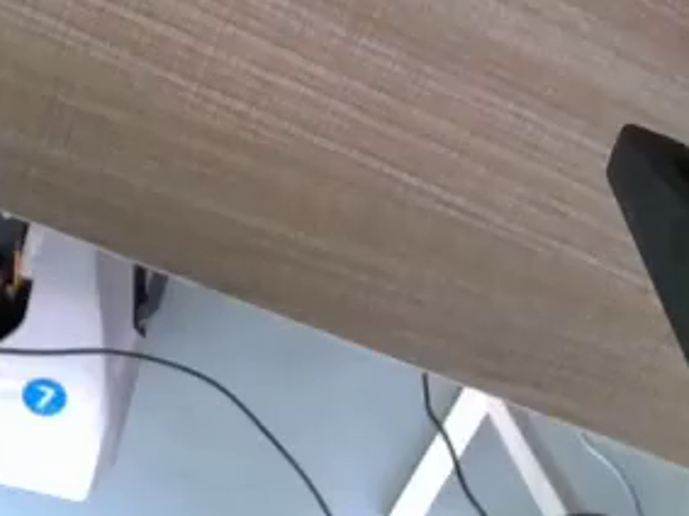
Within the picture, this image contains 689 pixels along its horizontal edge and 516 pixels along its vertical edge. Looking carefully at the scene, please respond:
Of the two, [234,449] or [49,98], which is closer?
[49,98]

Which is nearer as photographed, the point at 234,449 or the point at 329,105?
the point at 329,105

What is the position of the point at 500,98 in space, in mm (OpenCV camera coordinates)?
(52, -54, 275)

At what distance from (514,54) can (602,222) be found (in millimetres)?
73

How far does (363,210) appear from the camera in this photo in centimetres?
28.2

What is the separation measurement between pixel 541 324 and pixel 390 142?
0.095 metres

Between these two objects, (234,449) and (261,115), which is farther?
(234,449)

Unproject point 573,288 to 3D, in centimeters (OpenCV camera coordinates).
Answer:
(8.3, 1.1, 31.1)

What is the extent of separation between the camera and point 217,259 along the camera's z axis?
283mm

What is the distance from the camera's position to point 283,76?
0.258 metres

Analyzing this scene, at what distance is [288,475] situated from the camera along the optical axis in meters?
1.286

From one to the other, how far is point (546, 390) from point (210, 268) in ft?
0.463

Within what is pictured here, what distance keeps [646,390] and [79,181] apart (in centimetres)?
23.3

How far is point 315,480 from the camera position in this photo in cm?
130.1

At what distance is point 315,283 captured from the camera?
292mm

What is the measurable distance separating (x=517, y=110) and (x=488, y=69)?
1.8 centimetres

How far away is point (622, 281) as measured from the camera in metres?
0.313

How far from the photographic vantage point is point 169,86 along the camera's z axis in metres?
0.253

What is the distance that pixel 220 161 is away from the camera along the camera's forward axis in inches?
10.51

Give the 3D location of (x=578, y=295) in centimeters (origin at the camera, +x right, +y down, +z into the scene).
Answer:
(8.5, 1.3, 31.2)

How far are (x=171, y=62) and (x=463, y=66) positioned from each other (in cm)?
9.6
